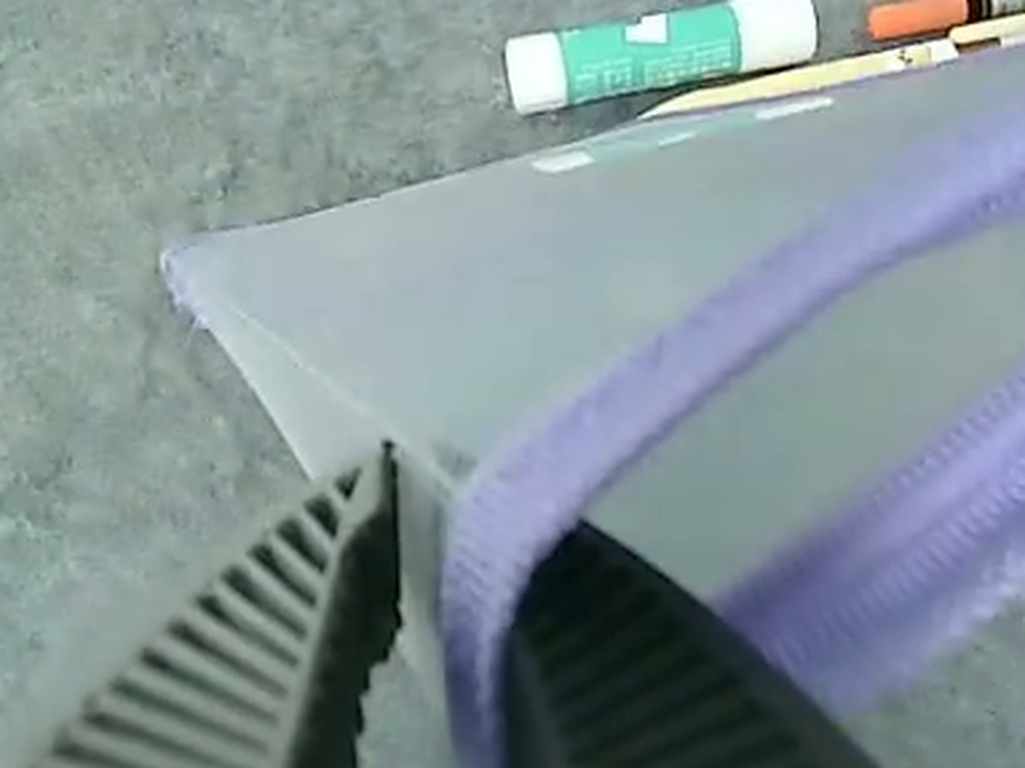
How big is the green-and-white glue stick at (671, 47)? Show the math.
Physical size ≈ 8.2 cm
Edges: (510, 78), (815, 21)
Size in the image = sqrt((815 - 510)^2 + (78 - 21)^2) = 310 px
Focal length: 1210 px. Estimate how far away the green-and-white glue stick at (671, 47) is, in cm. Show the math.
Depth = focal length * physical size / size in the image = 1210 * 8.2 / 310 = 32.0 cm
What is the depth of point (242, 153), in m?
0.32
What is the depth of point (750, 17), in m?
0.32
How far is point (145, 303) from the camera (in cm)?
30.2
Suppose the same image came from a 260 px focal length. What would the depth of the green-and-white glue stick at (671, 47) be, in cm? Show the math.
Depth = focal length * physical size / size in the image = 260 * 8.2 / 310 = 6.9 cm
